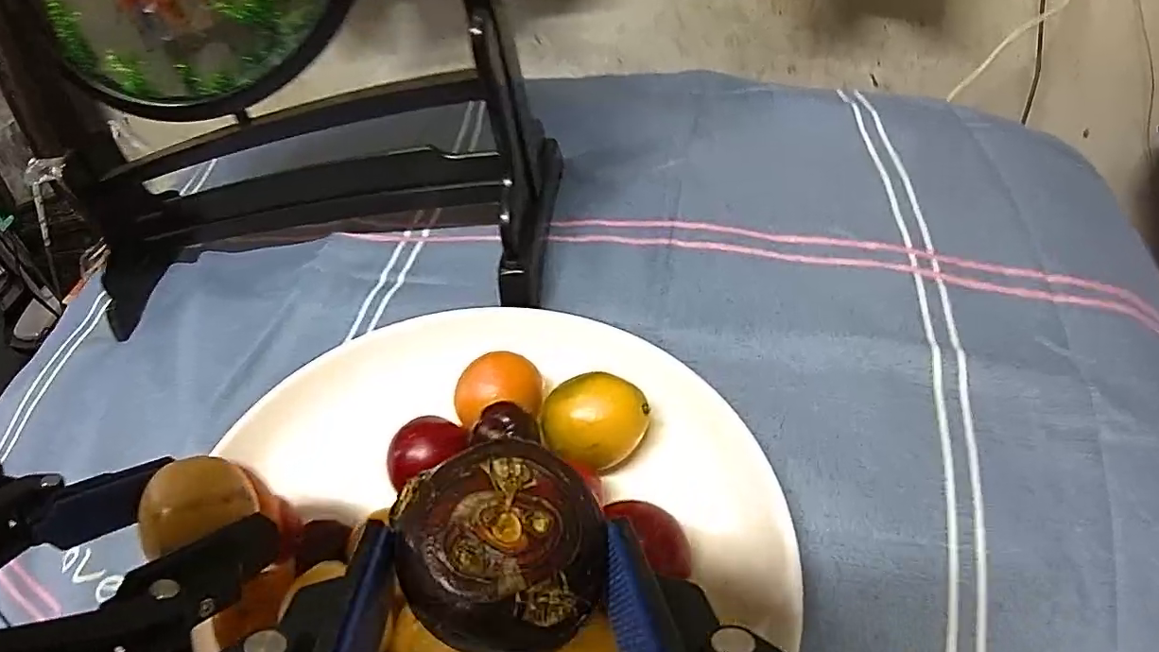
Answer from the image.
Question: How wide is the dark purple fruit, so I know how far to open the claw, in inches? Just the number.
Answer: 1.7

